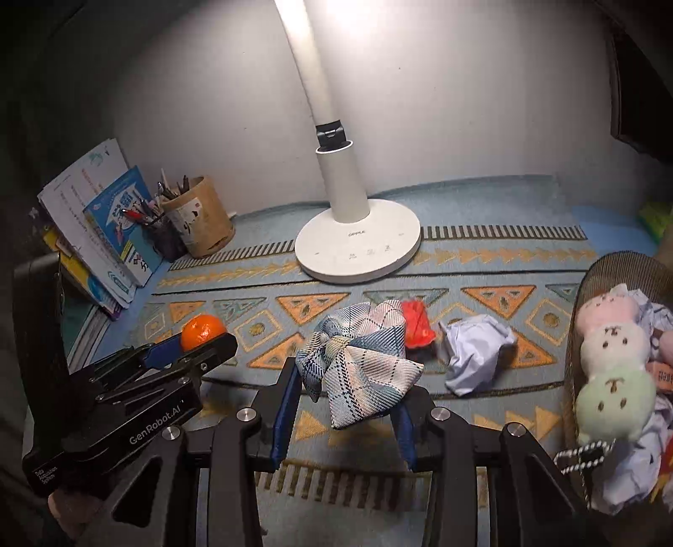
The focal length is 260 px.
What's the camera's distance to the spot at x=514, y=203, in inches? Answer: Looks like 11.6 in.
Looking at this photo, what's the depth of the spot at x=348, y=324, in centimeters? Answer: I'd estimate 11.3 cm.
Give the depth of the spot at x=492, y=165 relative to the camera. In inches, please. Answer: Looks like 11.5 in.
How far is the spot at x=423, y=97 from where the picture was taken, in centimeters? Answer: That's 24.8 cm.
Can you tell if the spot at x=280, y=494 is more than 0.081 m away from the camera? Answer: Yes
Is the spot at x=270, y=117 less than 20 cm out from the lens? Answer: No
